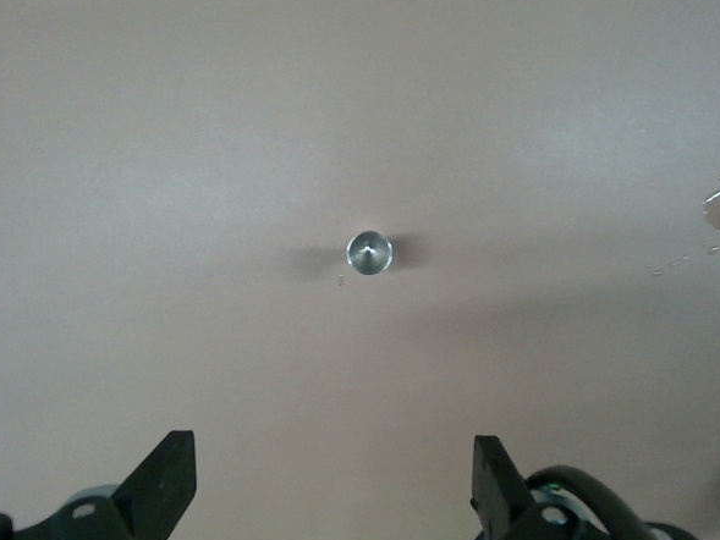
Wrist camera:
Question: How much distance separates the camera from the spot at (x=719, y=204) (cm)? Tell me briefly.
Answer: Around 62.2cm.

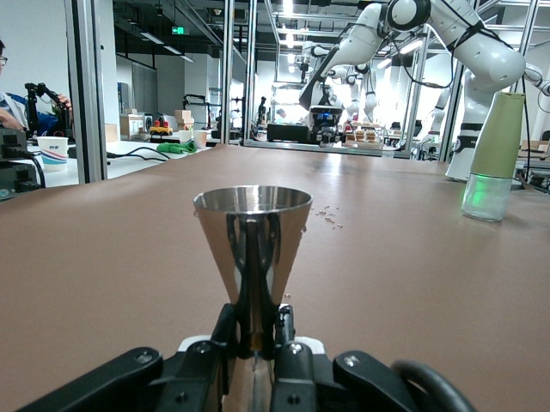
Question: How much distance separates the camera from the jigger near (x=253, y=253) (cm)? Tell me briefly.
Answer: Around 11.7cm.

